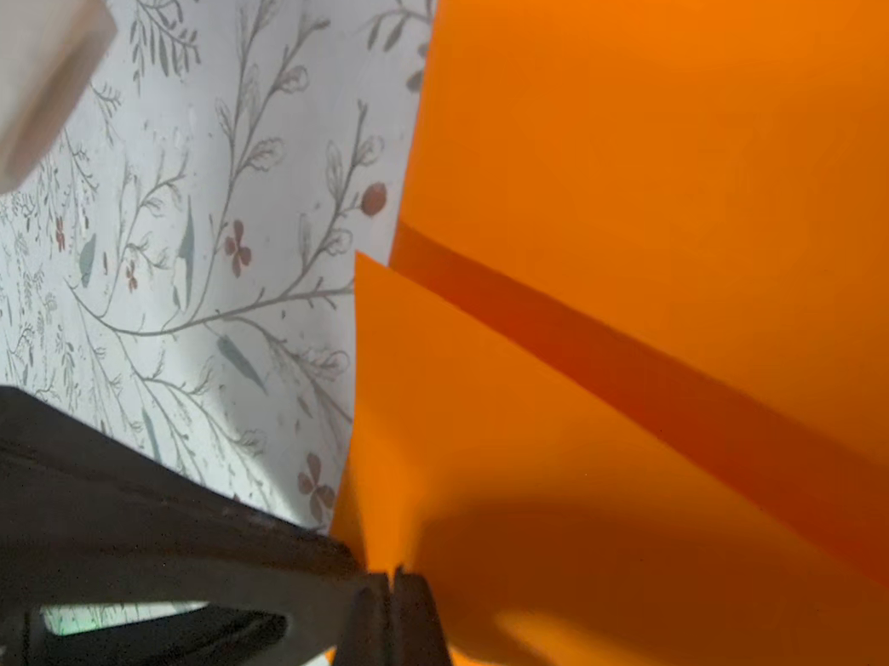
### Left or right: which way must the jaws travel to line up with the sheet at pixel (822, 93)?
Right

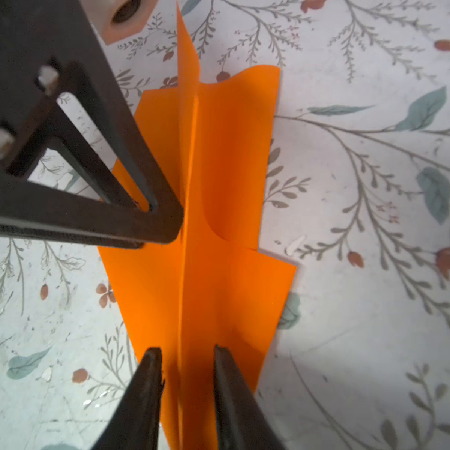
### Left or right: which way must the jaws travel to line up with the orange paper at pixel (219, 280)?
Right

